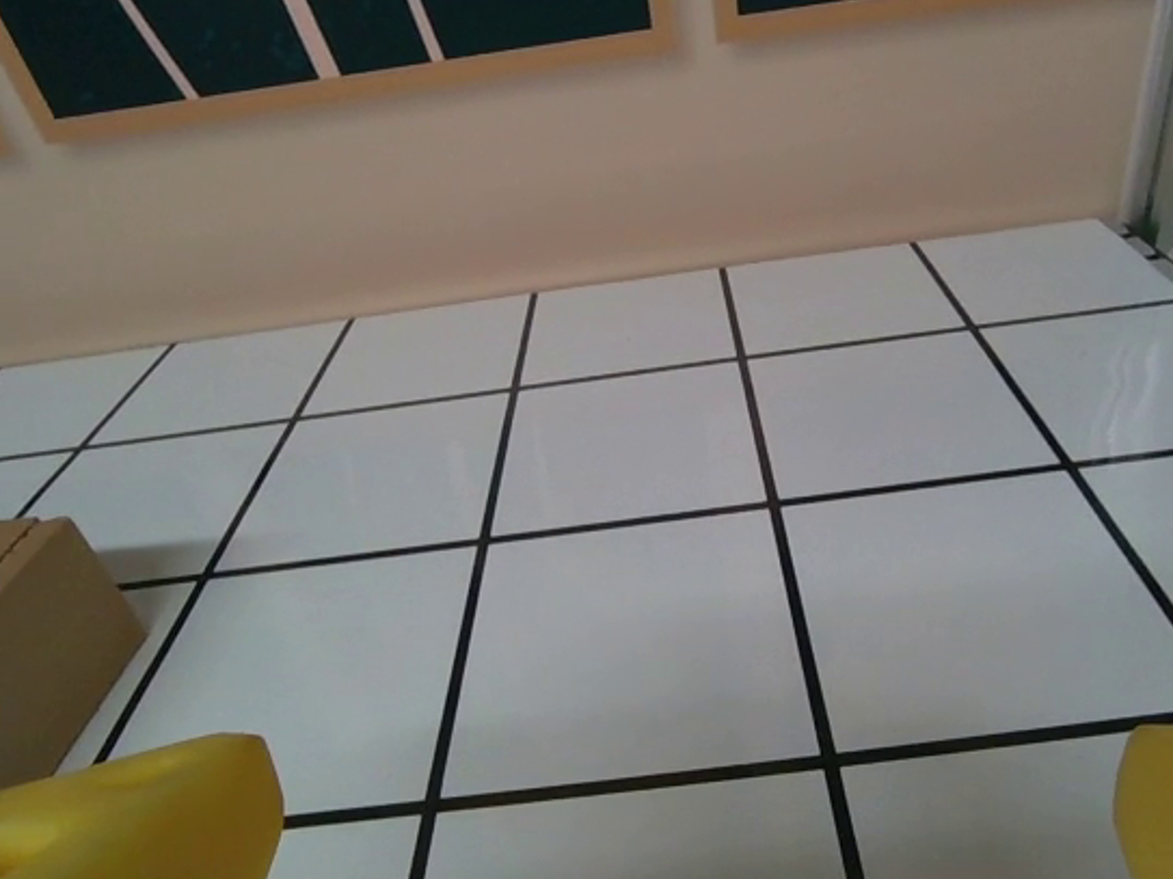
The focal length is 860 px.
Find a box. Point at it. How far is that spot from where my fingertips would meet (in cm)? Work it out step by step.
Where the fingertips would meet: at (694, 777), depth ≈ 9.3 cm
Box: at (39, 636), depth ≈ 23.5 cm
Forward = object depth - fingertip depth = 23.5 - 9.3 = 14.2 cm
Right of the fingertips ≈ -17.9 cm
Down from the fingertips ≈ 1.4 cm
Straight-line distance = sqrt(forward^2 + right^2 + down^2) = sqrt(14.2^2 + (-17.9)^2 + 1.4^2) = 22.9 cm
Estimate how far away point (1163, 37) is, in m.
0.425
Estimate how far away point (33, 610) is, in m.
0.233
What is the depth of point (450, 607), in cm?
26.8
